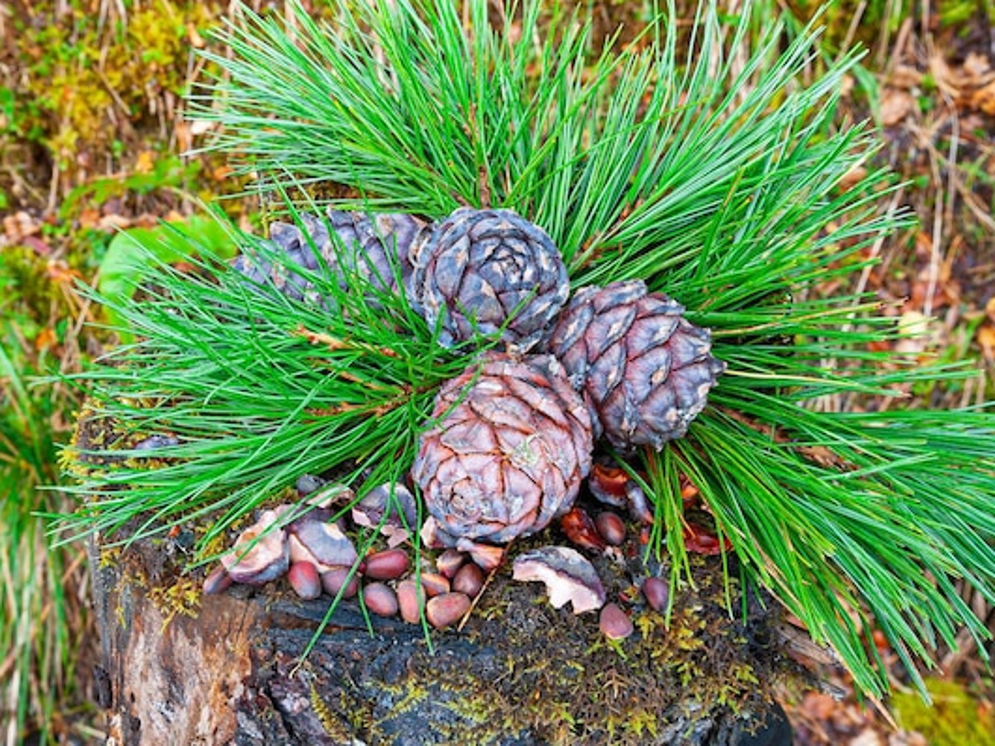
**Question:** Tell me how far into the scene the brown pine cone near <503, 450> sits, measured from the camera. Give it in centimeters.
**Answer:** roughly 26.0 cm

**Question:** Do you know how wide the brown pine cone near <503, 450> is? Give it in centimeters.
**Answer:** roughly 4.5 cm

